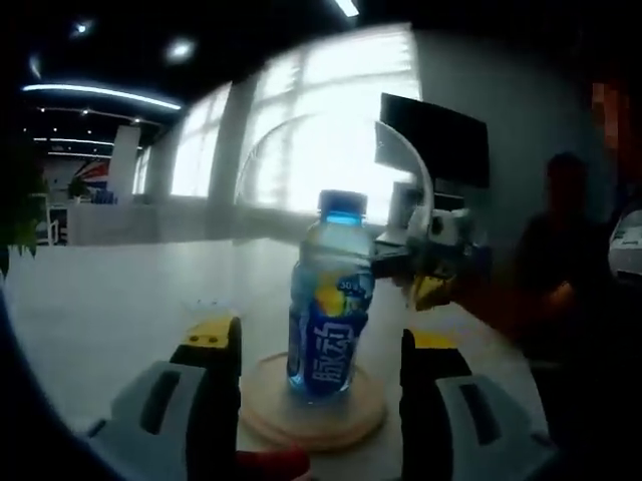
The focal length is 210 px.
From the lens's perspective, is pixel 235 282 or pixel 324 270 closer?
pixel 324 270

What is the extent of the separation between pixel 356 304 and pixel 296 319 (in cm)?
5.2

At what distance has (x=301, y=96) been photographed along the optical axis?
1689mm

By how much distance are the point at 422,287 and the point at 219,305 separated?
376mm

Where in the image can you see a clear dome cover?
[331,150]

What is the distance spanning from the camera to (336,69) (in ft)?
4.878

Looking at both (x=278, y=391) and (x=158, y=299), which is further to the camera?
(x=158, y=299)

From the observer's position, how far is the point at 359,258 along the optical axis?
0.498 feet

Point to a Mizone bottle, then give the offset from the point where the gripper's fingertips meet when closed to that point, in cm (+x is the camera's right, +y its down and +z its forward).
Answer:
[329, 311], offset (0.6, 0.6, 2.4)

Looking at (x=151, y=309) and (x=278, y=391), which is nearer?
(x=278, y=391)

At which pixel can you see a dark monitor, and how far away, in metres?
(436, 139), 0.835 metres

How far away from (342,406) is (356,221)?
188 millimetres

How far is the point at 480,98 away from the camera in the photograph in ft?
2.922

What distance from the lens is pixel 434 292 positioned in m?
0.188

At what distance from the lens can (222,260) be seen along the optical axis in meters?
0.694

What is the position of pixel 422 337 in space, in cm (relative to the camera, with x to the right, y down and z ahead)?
(5.0, 5.3, 9.1)

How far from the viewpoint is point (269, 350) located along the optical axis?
272mm

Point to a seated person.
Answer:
[562,261]

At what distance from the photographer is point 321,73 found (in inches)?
61.82

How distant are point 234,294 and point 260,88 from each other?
251.5cm

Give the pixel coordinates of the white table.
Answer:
[121,301]

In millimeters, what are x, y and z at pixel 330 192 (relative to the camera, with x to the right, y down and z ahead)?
(4, -31, 161)
